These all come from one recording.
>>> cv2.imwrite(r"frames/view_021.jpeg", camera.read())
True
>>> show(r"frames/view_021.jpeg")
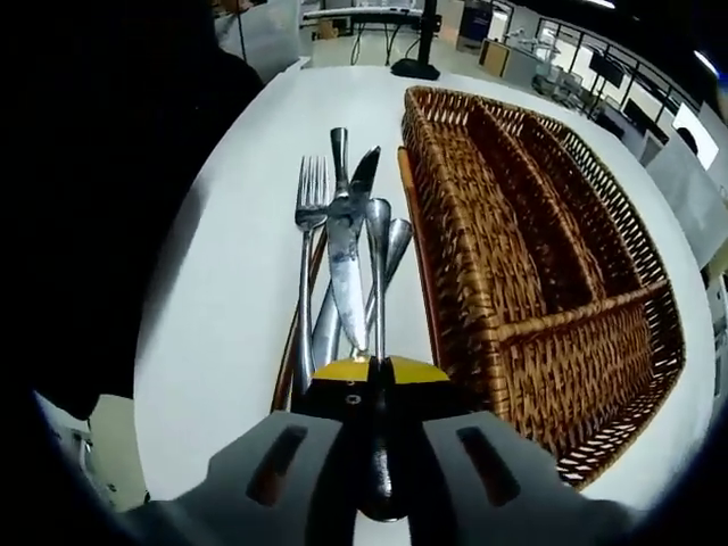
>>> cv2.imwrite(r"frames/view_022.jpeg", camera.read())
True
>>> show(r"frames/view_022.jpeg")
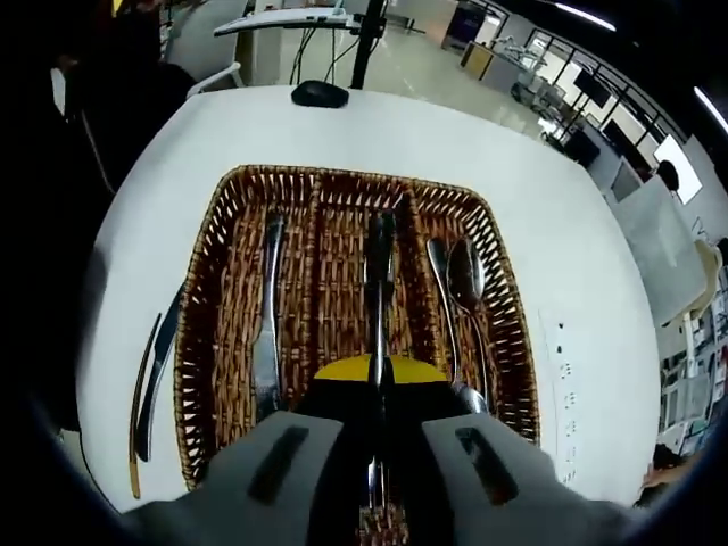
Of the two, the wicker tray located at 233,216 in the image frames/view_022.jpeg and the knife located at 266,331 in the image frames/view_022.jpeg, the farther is the wicker tray.
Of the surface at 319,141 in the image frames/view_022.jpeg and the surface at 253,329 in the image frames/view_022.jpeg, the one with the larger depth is the surface at 319,141 in the image frames/view_022.jpeg.
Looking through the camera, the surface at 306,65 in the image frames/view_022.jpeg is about 233 centimetres away.
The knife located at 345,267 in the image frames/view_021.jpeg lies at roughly 15 centimetres from the camera.
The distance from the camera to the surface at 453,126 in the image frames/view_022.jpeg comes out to 41 centimetres.
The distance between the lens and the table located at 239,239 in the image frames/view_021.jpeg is 16 centimetres.
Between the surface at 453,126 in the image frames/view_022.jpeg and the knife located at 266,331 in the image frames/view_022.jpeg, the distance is 45 centimetres.
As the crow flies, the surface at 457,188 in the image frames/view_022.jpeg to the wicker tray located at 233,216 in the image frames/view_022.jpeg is 22 centimetres.
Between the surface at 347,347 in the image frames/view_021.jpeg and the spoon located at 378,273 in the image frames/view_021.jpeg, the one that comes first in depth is the surface at 347,347 in the image frames/view_021.jpeg.
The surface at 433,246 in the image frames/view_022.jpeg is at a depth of 23 centimetres.
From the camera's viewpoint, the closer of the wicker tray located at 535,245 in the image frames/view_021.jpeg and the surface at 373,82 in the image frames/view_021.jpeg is the wicker tray located at 535,245 in the image frames/view_021.jpeg.
